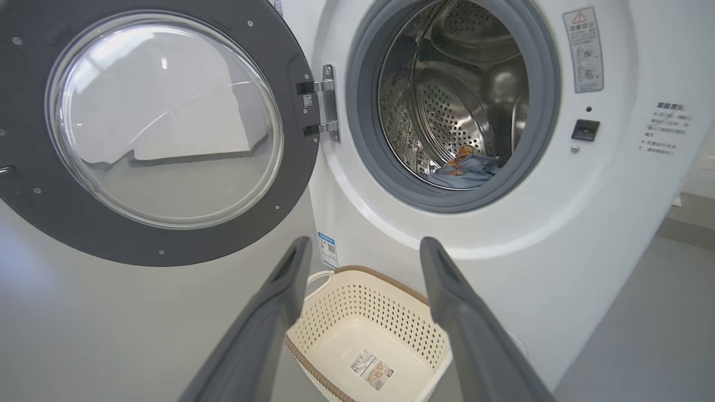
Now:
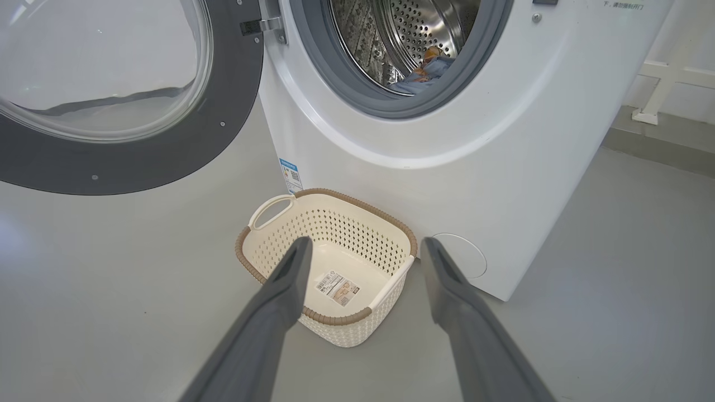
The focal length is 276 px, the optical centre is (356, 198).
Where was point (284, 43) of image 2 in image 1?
[336, 141]
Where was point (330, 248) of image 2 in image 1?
[363, 324]
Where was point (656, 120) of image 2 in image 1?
[678, 201]
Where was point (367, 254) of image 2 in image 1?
[406, 337]
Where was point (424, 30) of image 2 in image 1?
[454, 124]
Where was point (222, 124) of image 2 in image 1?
[277, 207]
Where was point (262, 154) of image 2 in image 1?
[293, 221]
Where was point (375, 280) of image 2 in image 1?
[412, 364]
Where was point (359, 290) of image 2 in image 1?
[393, 373]
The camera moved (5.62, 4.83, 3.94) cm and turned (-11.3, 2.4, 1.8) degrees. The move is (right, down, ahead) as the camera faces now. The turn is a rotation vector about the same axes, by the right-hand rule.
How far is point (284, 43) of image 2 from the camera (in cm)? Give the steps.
Match in image 1: (336, 141)
Lens distortion: small
With the camera's turn undone = (336, 141) rotated by (11.3, -2.4, -1.8) degrees = (320, 82)
Parallax in y = 82 - 43 = 39 px
Pixels from centre = 82 - 198 = -116 px
Depth = (focal length · move down - pixels from centre · move ahead) / parallax = (276 · 4.83 - (-116) · 3.94) / 39 = (1333.08 - (-457.04)) / 39 = 1790.12 / 39 = 45.9 cm
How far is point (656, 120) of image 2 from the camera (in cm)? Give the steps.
Match in image 1: (678, 201)
Lens distortion: too large to triangulate
Depth by eye ≈ 73.0 cm
